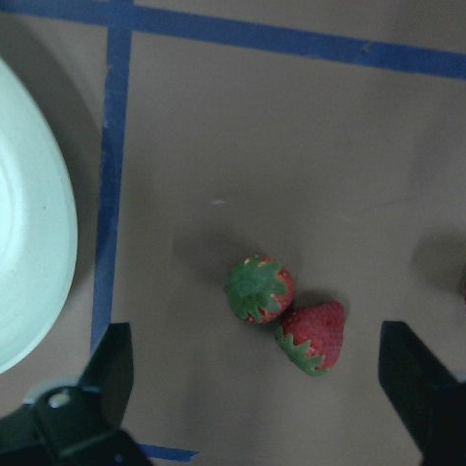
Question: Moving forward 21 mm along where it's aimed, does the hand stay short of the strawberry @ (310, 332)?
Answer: Yep.

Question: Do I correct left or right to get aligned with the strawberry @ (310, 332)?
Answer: right

